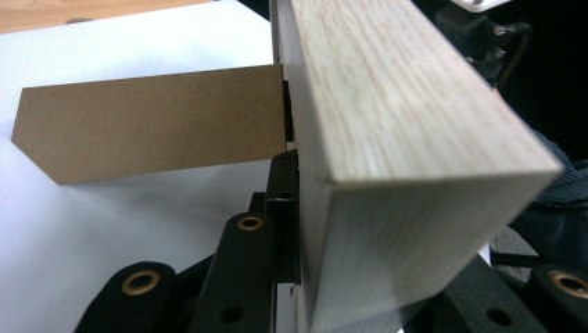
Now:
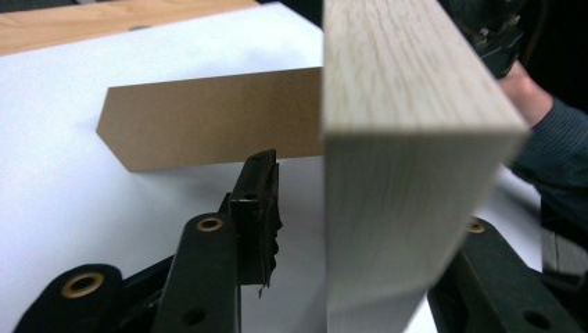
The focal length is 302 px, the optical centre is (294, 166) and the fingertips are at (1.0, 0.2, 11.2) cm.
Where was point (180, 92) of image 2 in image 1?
[114, 93]
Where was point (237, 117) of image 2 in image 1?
[184, 120]
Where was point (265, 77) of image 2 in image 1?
[212, 75]
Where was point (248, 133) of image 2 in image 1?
[198, 137]
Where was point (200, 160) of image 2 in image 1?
[144, 168]
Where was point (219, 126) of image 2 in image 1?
[164, 131]
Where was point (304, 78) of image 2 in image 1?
[255, 77]
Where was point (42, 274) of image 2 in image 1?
out of view
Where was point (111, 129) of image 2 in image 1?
[31, 136]
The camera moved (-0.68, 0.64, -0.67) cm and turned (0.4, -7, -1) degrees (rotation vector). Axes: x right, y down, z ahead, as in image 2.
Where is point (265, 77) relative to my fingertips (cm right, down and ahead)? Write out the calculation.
In image 1: (212, 75)
Lens distortion: small
Without the rotation = (212, 75) rotated by (-0.4, 7, 1) degrees = (252, 78)
Shift in x = 252 - 265 = -13 px
Pixels from centre = 252 - 294 = -42 px
Depth = (focal length * move right - pixels from centre * move ahead) / shift = (302 * (-0.68) - (-42) * (-0.67)) / (-13) = (-205.36 - 28.14) / (-13) = -233.5 / (-13) = 18.0 cm
Right of the camera = (x - centre x) * depth / focal length = (265 - 294) * 18.0 / 302 = -1.7 cm
Down from the camera = (y - centre y) * depth / focal length = (77 - 166) * 18.0 / 302 = -5.3 cm
Offset = (right, down, depth) - fingertips = (-1.7, -5.3, 18.0) - (1.0, 0.2, 11.2) = (-2.7, -5.5, 6.8) cm
Between the fingers? no
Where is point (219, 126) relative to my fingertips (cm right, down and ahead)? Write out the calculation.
In image 1: (164, 131)
Lens distortion: small
Without the rotation = (164, 131) rotated by (-0.4, 7, 1) degrees = (206, 133)
Shift in x = 206 - 219 = -13 px
Pixels from centre = 206 - 294 = -88 px
Depth = (focal length * move right - pixels from centre * move ahead) / shift = (302 * (-0.68) - (-88) * (-0.67)) / (-13) = (-205.36 - 58.96) / (-13) = -264.32 / (-13) = 20.3 cm
Right of the camera = (x - centre x) * depth / focal length = (219 - 294) * 20.3 / 302 = -5.0 cm
Down from the camera = (y - centre y) * depth / focal length = (126 - 166) * 20.3 / 302 = -2.7 cm
Offset = (right, down, depth) - fingertips = (-5.0, -2.7, 20.3) - (1.0, 0.2, 11.2) = (-6.0, -2.9, 9.1) cm
Between the fingers? no
